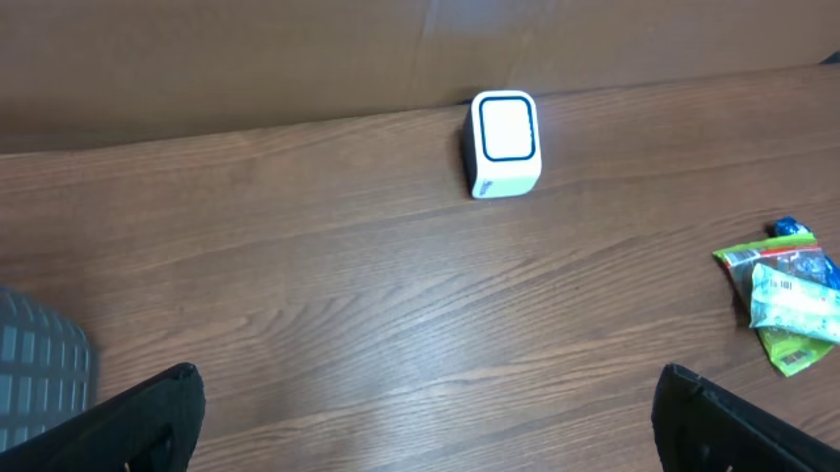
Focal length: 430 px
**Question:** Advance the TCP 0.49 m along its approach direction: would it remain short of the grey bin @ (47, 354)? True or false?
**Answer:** false

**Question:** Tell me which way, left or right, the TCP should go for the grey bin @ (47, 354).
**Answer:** left

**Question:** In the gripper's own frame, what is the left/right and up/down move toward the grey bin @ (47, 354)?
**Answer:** 0.320 m left; 0.176 m down

